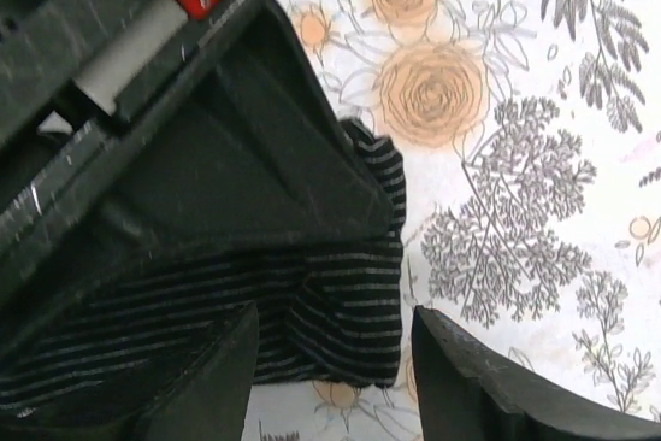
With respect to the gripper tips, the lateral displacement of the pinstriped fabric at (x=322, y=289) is 0.3 centimetres left.
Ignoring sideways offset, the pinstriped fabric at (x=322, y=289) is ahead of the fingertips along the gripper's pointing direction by 2.7 centimetres.
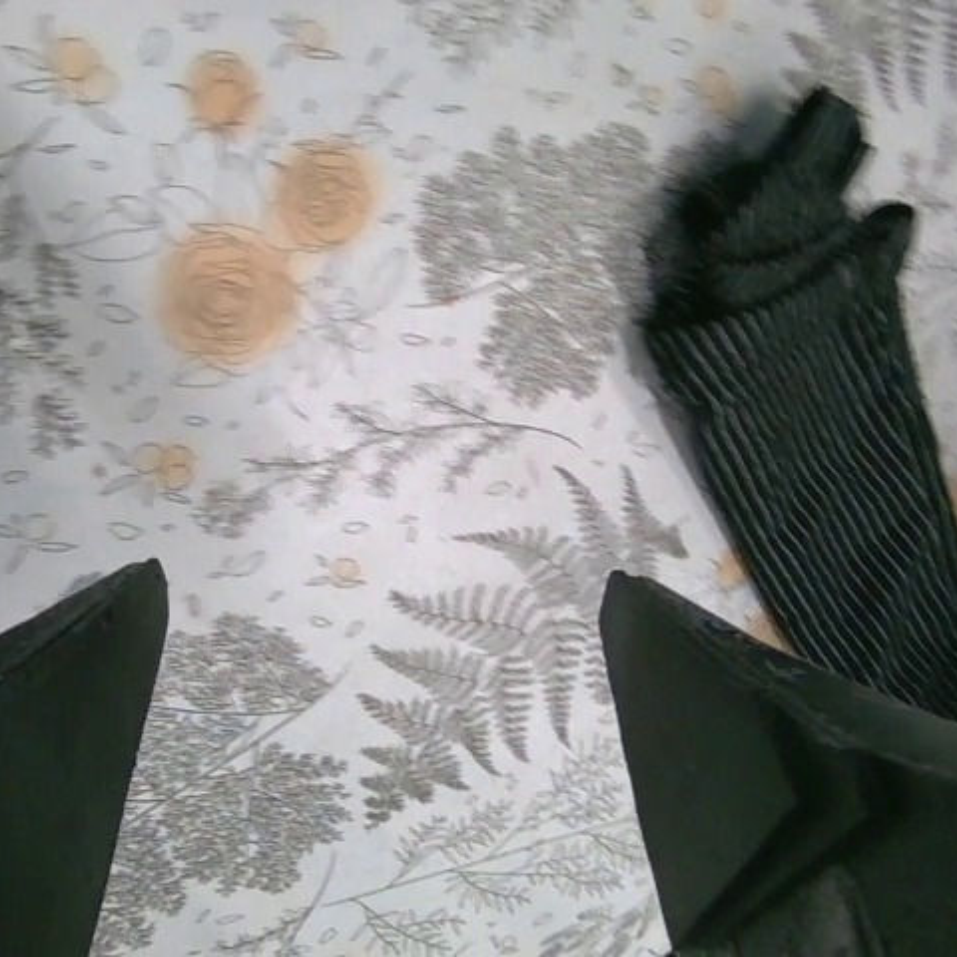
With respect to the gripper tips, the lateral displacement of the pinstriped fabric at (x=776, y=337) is 13.0 centimetres right.
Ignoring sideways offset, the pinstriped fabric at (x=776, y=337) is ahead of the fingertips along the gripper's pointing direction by 14.2 centimetres.
